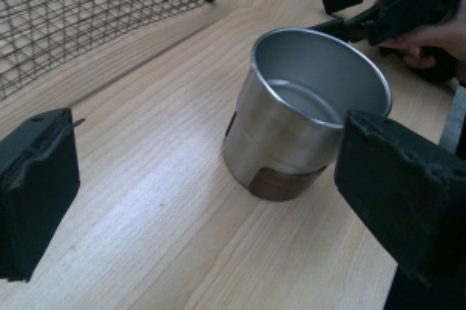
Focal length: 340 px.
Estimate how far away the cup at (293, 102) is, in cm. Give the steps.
Real span ~ 10.8 cm
Edge pixels: (226, 164), (354, 47)
Apparent span = sqrt((354 - 226)**2 + (164 - 47)**2) = 173 px
Distance from the camera = focal length * real span / apparent span = 340 * 10.8 / 173 = 21.2 cm
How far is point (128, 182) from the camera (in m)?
0.21
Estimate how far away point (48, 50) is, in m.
0.28
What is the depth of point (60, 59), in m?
0.27
